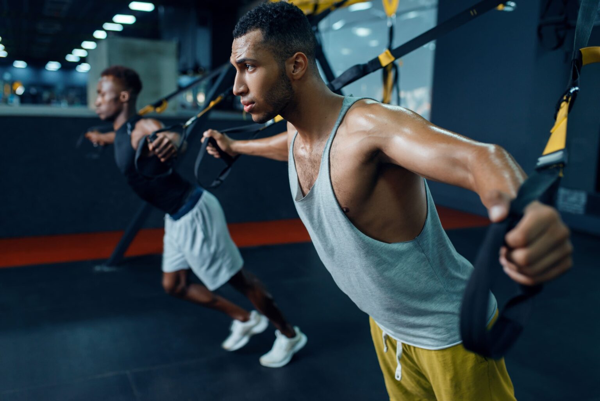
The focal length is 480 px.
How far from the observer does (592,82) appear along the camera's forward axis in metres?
2.31

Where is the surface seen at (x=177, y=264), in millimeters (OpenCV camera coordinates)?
(-629, 330, 2465)

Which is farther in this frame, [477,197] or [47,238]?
[477,197]

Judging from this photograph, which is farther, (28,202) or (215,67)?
(215,67)

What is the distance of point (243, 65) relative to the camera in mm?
1024

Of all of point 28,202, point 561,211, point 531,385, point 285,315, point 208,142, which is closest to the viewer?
point 208,142

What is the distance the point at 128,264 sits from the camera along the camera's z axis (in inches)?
156

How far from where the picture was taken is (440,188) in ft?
23.1

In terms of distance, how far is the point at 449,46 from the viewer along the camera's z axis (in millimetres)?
6414

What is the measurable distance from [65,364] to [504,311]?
2312 millimetres

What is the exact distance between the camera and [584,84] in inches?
90.8

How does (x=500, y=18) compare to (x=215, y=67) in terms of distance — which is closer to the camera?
(x=500, y=18)

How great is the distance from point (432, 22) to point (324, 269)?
4311 mm

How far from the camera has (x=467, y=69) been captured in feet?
20.2

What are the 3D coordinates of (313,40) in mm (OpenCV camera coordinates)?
(30, -368, 1099)

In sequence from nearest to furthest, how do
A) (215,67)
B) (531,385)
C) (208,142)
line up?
(208,142), (531,385), (215,67)

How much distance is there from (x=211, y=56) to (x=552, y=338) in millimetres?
9824

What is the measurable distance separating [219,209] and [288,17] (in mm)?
1638

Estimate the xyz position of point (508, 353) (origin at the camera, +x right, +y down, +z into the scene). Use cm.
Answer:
(110, 81, 253)

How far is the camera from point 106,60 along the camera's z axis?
4.55m

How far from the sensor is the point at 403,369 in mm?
1269

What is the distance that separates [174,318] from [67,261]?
158 centimetres

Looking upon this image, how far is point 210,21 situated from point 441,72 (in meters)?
6.30
